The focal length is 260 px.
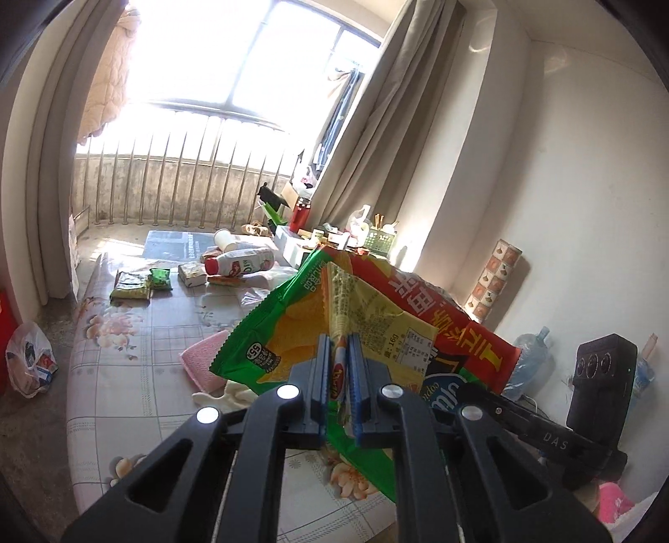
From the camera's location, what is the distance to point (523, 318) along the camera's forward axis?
1.387 m

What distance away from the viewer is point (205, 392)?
0.320 m

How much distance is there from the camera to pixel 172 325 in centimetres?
41.6

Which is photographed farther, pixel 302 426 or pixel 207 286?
pixel 207 286

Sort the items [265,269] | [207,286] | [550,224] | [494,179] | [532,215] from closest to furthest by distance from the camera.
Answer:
[207,286], [265,269], [550,224], [532,215], [494,179]

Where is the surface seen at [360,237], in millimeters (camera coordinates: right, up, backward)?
(149, 251, -1443)

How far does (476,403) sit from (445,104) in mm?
1707

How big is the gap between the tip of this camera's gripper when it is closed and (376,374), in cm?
4.4

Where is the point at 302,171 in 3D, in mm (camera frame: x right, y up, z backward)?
(-260, 878, -1925)

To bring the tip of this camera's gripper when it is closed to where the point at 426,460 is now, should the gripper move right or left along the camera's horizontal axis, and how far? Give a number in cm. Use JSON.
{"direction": "right", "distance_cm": 2.3}

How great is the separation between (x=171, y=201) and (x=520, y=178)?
9.099 ft

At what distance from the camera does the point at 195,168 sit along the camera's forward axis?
1.792m

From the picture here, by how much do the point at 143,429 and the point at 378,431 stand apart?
1.121ft

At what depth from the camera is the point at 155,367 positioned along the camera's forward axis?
1.046ft

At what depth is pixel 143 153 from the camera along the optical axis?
1469 mm

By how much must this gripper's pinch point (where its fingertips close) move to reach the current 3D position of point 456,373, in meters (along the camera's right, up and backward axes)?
(0.097, -0.038, -0.048)

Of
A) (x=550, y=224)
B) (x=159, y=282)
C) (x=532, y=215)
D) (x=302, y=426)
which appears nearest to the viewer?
(x=302, y=426)

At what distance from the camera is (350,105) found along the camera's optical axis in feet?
5.070

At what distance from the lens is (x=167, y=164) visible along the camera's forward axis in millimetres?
1642

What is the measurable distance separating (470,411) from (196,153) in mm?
2323

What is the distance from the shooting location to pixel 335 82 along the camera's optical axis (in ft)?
5.165

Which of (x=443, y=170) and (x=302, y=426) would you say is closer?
(x=302, y=426)

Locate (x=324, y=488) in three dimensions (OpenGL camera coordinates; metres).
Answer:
(-0.013, -0.267, -0.250)

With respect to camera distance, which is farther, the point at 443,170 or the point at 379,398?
the point at 443,170

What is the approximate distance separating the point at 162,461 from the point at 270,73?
2.662 meters

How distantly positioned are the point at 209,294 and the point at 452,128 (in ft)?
4.939

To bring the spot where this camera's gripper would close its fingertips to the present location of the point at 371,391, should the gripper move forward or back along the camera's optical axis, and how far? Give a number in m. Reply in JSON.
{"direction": "back", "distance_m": 0.050}
